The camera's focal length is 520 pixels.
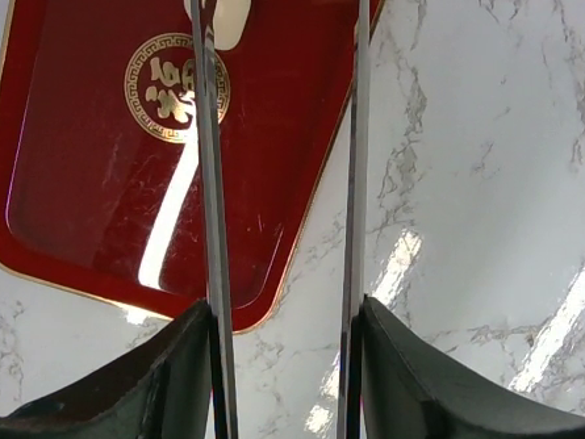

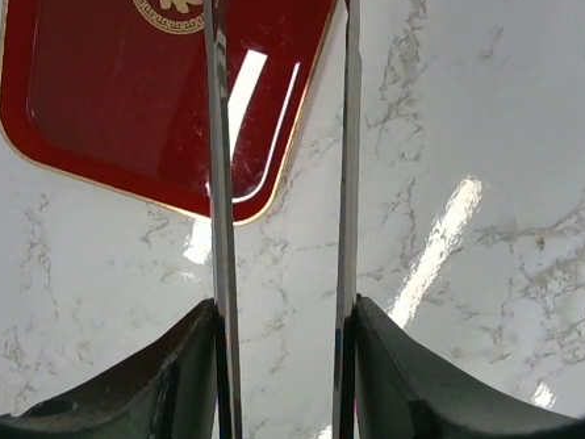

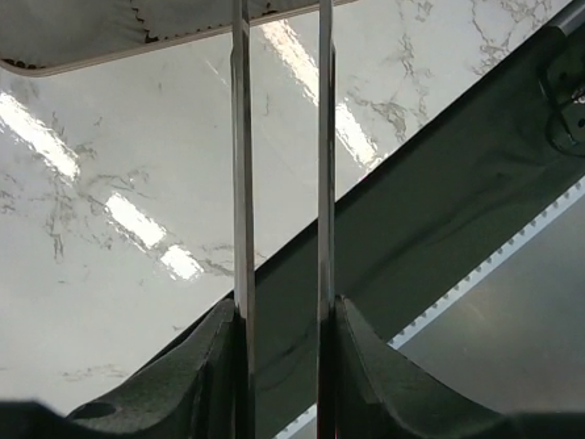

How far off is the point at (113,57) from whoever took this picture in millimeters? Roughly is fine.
around 225 millimeters
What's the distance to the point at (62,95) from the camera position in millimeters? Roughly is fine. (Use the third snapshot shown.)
around 270 millimeters
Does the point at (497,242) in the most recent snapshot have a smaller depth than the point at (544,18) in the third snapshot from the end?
no
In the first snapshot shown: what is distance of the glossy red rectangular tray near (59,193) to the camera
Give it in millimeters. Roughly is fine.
around 284 millimeters
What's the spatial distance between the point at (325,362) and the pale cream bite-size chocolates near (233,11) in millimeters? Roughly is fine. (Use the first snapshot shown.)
around 204 millimeters
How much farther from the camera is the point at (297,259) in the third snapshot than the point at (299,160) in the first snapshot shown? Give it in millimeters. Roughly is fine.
64 millimeters
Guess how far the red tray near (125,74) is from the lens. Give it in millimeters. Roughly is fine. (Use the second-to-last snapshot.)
around 299 millimeters
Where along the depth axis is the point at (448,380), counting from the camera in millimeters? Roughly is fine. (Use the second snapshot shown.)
around 86 millimeters
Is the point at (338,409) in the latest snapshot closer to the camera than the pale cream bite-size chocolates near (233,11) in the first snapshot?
yes
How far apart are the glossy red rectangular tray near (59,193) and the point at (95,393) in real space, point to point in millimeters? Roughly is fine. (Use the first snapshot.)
around 230 millimeters
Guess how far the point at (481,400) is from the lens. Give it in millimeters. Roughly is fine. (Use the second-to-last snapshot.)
around 76 millimeters
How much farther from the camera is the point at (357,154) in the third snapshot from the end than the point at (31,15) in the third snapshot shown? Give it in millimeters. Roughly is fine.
51 millimeters
